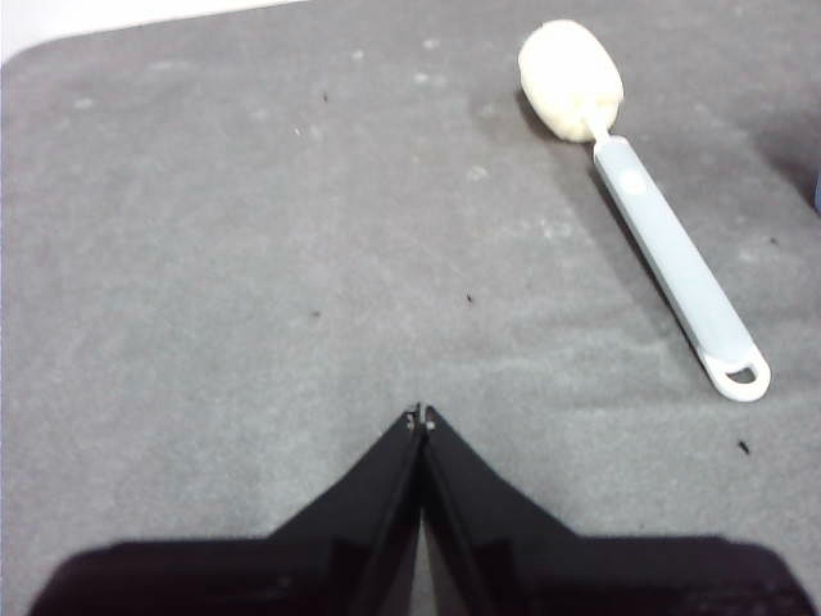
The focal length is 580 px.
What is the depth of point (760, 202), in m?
0.299
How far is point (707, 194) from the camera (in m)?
0.308
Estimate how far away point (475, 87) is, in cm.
43.5
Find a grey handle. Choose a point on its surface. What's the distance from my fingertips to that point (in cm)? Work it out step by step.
Where the fingertips would meet: pixel (419, 426), depth ≈ 13.3 cm
Grey handle: pixel (720, 336), depth ≈ 22.3 cm
Forward = object depth − fingertip depth = 22.3 − 13.3 = 9.0 cm
Right of the fingertips ≈ 11.4 cm
Down from the fingertips ≈ -1.6 cm
Straight-line distance = √(forward² + right² + down²) = √(9.0² + 11.4² + (-1.6)²) = 14.6 cm
